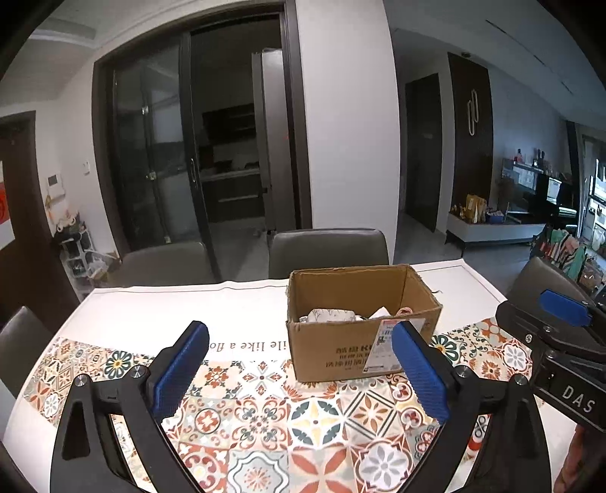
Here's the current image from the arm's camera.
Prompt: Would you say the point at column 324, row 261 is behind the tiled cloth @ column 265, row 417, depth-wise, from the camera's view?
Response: Yes.

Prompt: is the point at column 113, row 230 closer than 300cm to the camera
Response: Yes.

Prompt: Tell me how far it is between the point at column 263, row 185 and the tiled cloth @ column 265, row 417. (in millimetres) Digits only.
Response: 1510

